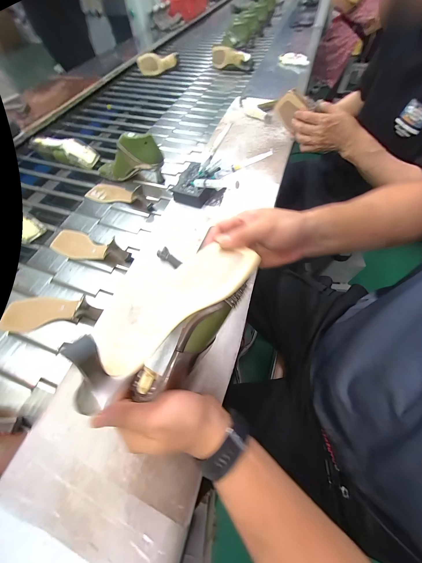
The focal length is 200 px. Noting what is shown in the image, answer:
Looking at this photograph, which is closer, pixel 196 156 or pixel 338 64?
pixel 196 156

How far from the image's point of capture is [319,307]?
0.491 meters

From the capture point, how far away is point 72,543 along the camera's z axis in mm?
228

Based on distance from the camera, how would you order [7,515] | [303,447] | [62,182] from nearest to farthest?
[7,515] < [303,447] < [62,182]

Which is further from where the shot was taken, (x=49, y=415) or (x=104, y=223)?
(x=104, y=223)

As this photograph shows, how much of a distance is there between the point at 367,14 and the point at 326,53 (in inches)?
10.88

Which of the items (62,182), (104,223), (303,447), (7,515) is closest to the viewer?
(7,515)

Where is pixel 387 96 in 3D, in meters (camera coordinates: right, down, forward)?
(0.427, -0.447, 0.485)

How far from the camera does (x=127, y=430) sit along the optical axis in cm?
19.6

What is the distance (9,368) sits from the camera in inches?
15.03

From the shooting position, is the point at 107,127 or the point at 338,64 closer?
the point at 107,127

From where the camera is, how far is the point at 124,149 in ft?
1.828

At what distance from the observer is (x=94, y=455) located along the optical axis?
26.8 cm

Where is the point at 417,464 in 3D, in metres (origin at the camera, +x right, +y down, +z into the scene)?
(0.179, 0.158, 0.173)

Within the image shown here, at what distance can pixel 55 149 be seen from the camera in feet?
2.218

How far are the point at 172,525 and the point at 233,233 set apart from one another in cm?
35.5

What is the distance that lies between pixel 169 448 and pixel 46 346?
0.360 m

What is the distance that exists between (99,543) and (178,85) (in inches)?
61.31

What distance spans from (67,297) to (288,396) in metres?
0.540

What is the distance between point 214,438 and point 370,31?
2312 millimetres

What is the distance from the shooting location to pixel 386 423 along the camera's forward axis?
0.703 feet

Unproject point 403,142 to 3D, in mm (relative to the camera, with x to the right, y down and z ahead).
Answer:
(486, -351, 507)

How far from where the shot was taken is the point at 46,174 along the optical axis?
67.1 cm
